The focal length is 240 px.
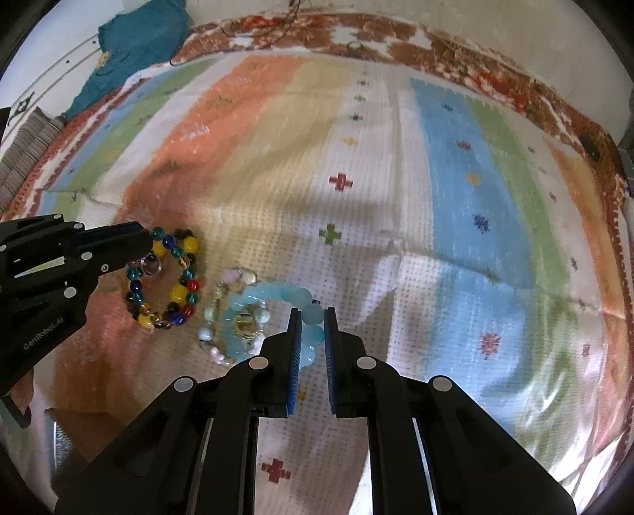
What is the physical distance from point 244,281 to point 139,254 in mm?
76

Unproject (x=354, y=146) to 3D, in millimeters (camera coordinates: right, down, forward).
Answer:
(38, -113, 225)

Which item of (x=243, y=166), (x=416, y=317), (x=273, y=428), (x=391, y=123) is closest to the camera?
(x=273, y=428)

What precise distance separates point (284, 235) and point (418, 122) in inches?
9.19

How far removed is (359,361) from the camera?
3.08 inches

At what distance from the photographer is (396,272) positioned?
0.17m

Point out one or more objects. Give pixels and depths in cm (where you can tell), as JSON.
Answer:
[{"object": "small gold charm", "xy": [246, 329], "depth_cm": 15.0}, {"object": "teal cloth", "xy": [135, 44]}, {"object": "metal ring", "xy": [151, 264]}, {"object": "multicolour bracelet", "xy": [167, 277]}, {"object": "aqua bead bracelet", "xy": [277, 301]}]

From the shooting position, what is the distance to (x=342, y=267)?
0.17 metres

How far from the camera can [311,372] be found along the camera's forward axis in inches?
5.60

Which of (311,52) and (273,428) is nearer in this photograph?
(273,428)

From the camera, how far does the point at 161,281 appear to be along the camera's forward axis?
0.554 feet

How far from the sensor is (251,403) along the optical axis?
0.202 ft

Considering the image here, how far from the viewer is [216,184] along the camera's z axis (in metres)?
0.20

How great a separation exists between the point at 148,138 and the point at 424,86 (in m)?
0.45

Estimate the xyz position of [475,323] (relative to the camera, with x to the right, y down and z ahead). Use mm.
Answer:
(121, 49, 151)

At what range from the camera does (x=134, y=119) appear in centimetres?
27.6

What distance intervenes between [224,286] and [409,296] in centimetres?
13.0

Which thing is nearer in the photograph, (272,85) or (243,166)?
(243,166)
